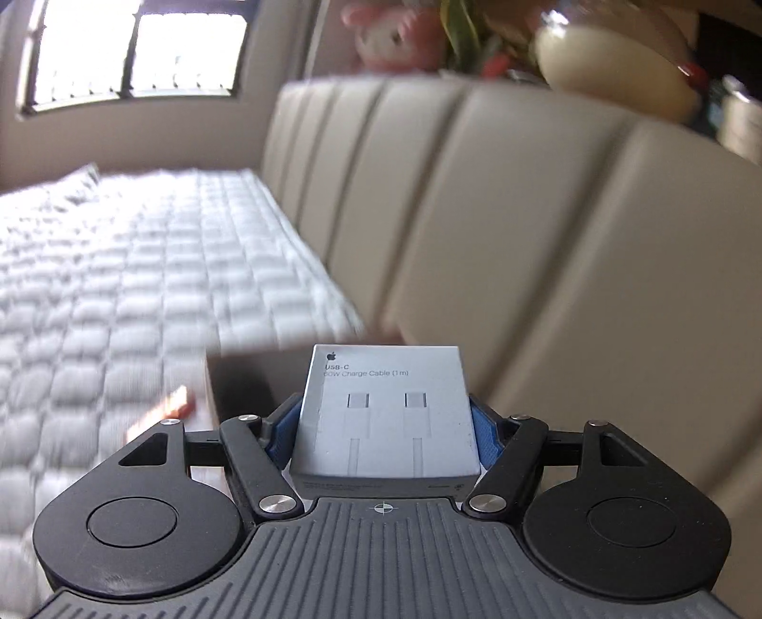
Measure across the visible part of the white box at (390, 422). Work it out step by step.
Real span ≈ 6.0 cm
Opposite edges: (299, 421), (472, 423)
Span in the image = √((472 - 299)² + (423 - 421)²) = 173 px
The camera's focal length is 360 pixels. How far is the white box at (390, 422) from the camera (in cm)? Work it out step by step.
Depth = focal length × real span / span in the image = 360 × 6.0 / 173 = 12.5 cm
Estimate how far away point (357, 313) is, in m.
0.489
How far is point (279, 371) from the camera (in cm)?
29.7
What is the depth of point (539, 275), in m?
0.250
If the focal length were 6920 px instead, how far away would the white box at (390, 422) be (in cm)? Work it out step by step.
Depth = focal length × real span / span in the image = 6920 × 6.0 / 173 = 240.0 cm
